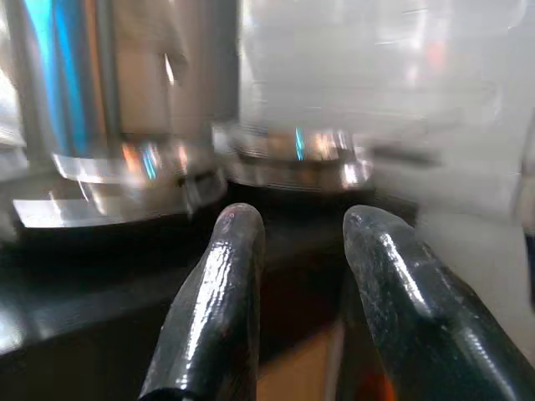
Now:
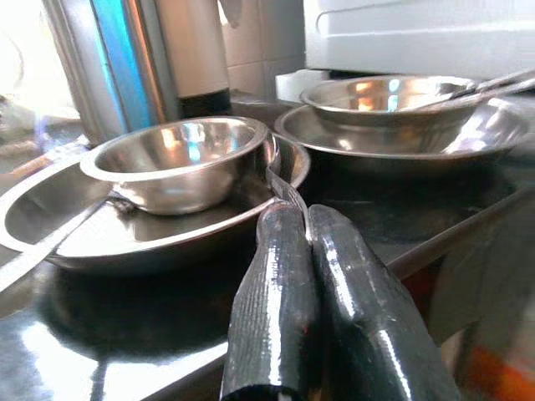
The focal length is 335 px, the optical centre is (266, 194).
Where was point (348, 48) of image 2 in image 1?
[273, 112]
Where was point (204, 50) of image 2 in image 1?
[150, 100]
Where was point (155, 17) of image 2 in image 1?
[112, 67]
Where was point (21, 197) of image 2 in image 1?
out of view
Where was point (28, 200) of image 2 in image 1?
out of view
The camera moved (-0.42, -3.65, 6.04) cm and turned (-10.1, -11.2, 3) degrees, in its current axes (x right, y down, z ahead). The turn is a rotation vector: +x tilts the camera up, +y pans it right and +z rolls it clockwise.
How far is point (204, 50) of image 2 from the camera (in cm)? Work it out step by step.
Same point in image 1: (150, 100)
Lens distortion: small
Without the rotation = (150, 100) rotated by (10.1, 11.2, -3) degrees = (208, 44)
Parallax in y = 44 − 50 = -6 px, too small to triangulate
Estimated depth ≈ 48.5 cm
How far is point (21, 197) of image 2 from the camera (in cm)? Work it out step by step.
Same point in image 1: out of view, so can't triangulate
Estimated depth ≈ 20.0 cm
